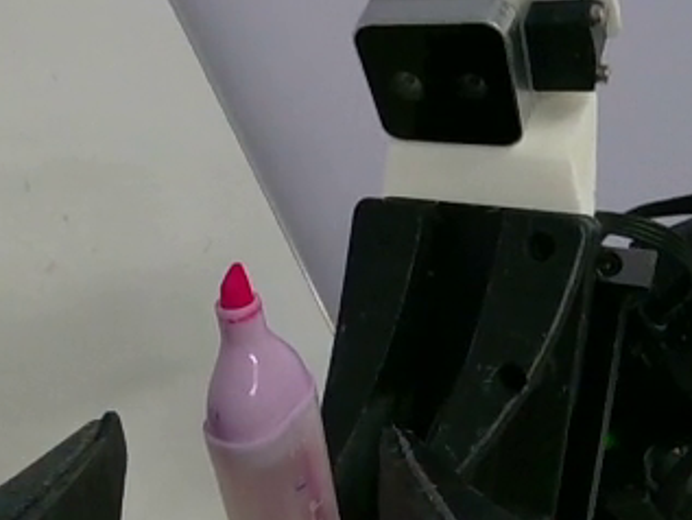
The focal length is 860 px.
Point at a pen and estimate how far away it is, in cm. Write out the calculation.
Pixel: (271, 512)
Edge pixels: (225, 506), (333, 487)
Size in the image = sqrt((333 - 225)^2 + (506 - 487)^2) = 110 px
Actual size ≈ 2.0 cm
Distance = focal length * actual size / size in the image = 860 * 2.0 / 110 = 15.6 cm
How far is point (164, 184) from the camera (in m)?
0.730
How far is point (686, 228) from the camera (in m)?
0.275
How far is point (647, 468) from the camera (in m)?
0.299
